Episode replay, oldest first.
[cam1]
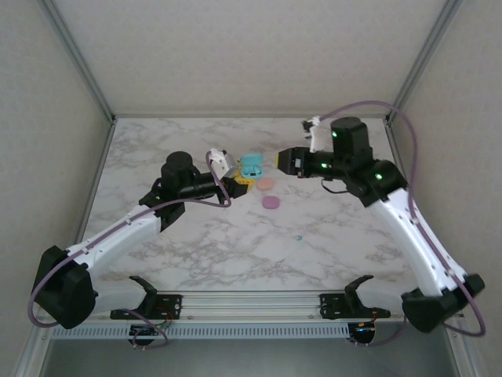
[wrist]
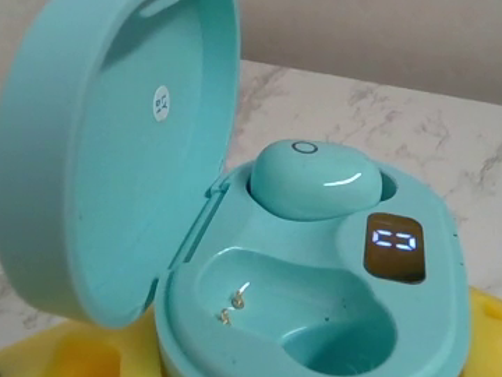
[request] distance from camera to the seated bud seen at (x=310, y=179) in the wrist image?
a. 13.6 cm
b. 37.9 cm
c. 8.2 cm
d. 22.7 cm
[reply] c
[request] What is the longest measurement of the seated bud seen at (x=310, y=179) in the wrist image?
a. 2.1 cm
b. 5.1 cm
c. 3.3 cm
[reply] a
